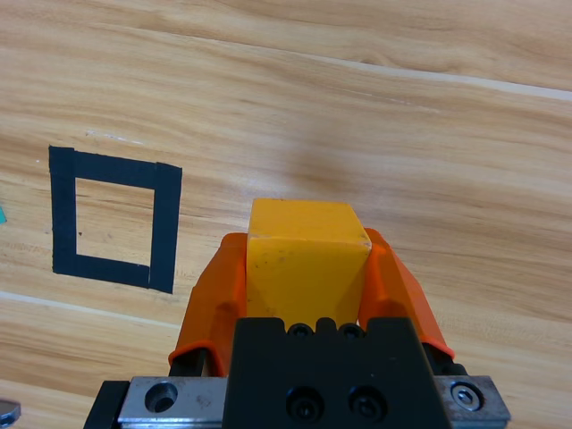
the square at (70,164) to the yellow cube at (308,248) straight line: 22 centimetres
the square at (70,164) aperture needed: 10 centimetres
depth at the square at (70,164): 26 centimetres
